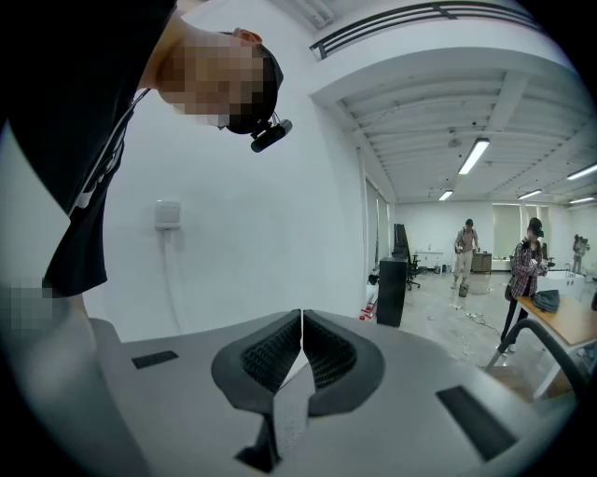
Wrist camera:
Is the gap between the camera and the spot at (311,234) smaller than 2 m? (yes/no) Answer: yes
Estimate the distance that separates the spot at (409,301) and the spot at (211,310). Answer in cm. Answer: 352.6 cm
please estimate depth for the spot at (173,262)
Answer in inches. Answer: 14.6 in
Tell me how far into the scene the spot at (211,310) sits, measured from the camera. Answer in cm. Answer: 45.9 cm
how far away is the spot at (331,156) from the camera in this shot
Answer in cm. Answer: 114.1 cm
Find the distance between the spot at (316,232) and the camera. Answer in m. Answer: 0.968 m
